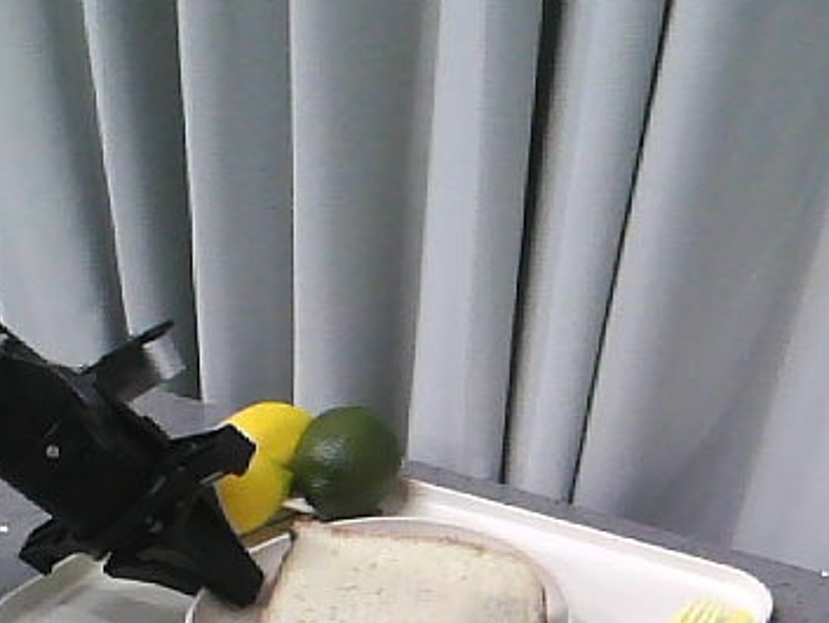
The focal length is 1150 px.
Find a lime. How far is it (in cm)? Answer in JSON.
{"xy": [348, 461], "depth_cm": 70.7}
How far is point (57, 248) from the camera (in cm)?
89.3
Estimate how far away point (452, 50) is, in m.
0.694
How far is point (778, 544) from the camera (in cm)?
81.2
